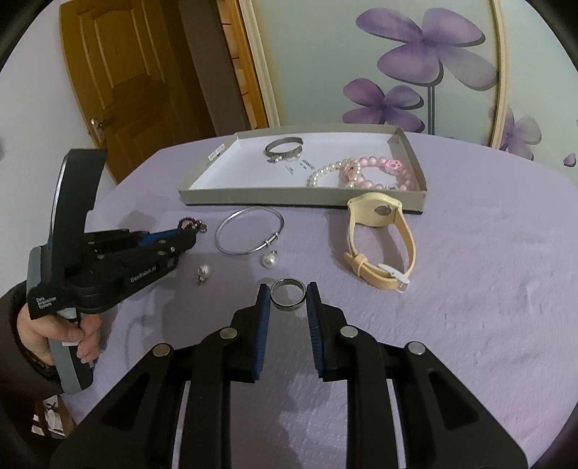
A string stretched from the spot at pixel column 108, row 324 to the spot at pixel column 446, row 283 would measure 33 cm.
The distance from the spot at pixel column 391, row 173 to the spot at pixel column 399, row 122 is 52 cm.
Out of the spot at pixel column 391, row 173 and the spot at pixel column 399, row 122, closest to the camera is the spot at pixel column 391, row 173.
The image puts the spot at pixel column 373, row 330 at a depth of 13 cm.
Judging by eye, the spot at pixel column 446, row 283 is 14 cm from the camera.
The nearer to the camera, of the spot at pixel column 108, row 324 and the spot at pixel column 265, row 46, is the spot at pixel column 108, row 324.
